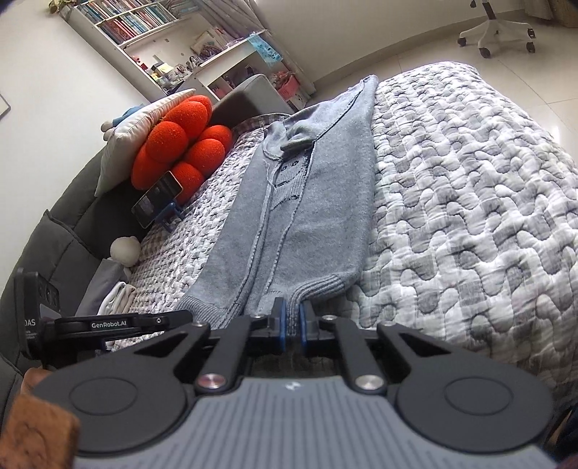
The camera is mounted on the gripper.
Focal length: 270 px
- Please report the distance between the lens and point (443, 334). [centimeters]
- 14.3 cm
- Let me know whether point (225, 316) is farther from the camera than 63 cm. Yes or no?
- No
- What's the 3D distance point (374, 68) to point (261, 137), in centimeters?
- 156.7 cm
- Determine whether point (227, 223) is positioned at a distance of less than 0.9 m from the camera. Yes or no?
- Yes
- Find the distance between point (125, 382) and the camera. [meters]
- 0.048 m
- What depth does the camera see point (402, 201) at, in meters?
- 0.232 m
